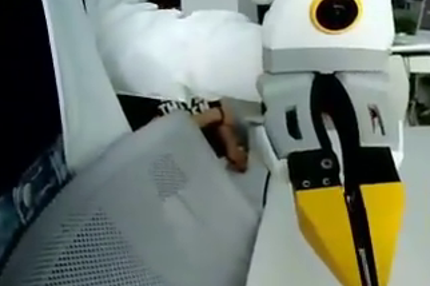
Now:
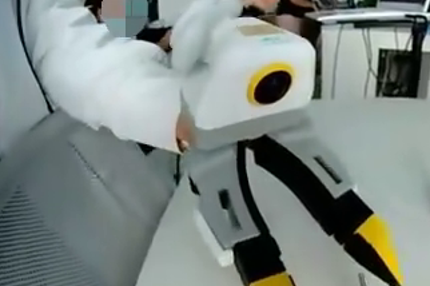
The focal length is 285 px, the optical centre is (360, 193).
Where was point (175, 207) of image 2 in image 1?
[269, 232]
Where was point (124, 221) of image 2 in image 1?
[218, 245]
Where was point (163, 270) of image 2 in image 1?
out of view
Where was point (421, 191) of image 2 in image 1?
out of view
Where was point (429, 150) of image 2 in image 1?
out of view
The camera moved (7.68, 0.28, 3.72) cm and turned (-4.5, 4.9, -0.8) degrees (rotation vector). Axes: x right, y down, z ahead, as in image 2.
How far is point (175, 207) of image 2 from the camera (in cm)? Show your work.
Same point in image 1: (269, 232)
Lens distortion: too large to triangulate
Estimated depth ≈ 27.3 cm
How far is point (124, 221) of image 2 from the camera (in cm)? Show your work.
Same point in image 1: (218, 245)
Lens distortion: too large to triangulate
Estimated depth ≈ 22.3 cm
